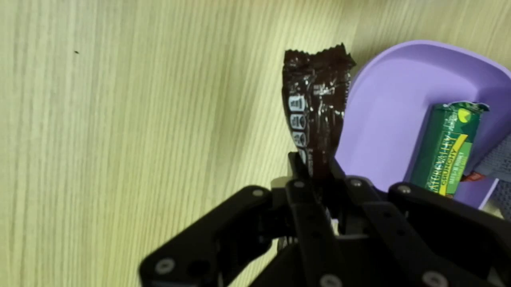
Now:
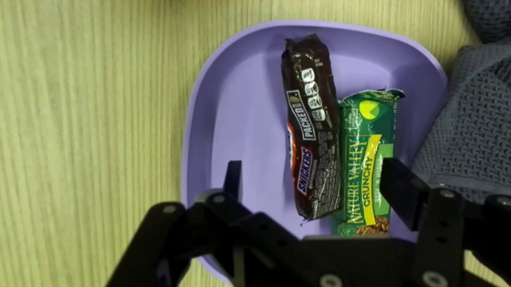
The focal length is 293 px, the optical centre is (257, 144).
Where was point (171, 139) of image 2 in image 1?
hidden
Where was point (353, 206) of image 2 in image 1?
[433, 183]
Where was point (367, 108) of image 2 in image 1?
[463, 114]
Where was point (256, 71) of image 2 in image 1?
[383, 71]
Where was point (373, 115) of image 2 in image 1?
[466, 120]
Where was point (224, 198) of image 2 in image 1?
on the gripper
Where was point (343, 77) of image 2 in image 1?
[443, 87]
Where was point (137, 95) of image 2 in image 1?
hidden
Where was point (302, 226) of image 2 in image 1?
hidden
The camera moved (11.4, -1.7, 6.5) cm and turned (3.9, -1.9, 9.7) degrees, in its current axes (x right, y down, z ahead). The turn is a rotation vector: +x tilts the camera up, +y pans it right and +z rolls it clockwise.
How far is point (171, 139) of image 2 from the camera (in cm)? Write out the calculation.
In image 1: hidden, so can't triangulate
Estimated depth ≈ 20.8 cm
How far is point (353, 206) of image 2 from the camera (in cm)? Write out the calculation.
In image 1: (433, 183)
Lens distortion: small
With the camera's turn undone = (433, 183) rotated by (-3.9, 1.9, -9.7) degrees = (454, 172)
Shift in x = 454 − 353 = 101 px
Pixels from centre = 454 − 257 = 197 px
Depth = (focal length × move right − pixels from centre × move ahead) ÷ shift = (293 × 11.4 − 197 × 6.5) ÷ 101 = (3340.2 − 1280.5) ÷ 101 = 2059.7 ÷ 101 = 20.4 cm
